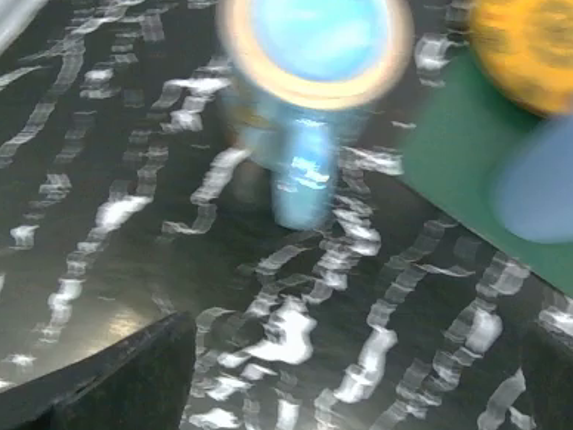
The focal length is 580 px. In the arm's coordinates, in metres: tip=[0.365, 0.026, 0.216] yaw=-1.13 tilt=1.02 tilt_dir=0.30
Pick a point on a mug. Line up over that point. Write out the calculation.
Mug: pixel (315, 22)
Spot straight below the gripper: (282, 335)
Gap right in the picture: about -0.001 m
Gap up in the picture: about 0.141 m
Picture right, in the arm's axes = (cos(yaw), sin(yaw)) = (cos(-1.13), sin(-1.13)) = (0.427, -0.904)
Picture up, in the arm's axes = (-sin(yaw), cos(yaw)) = (0.904, 0.427)
Move = gap right * picture right + gap up * picture up = -0.001 * (0.427, -0.904) + 0.141 * (0.904, 0.427) = (0.127, 0.061) m
New position = tip + move = (0.365, 0.026) + (0.127, 0.061) = (0.492, 0.087) m
Length of the move = sqrt(0.127^2 + 0.061^2) = 0.141 m
Already lined up (within 0.02 m)? 0.141 >= 0.02, so no
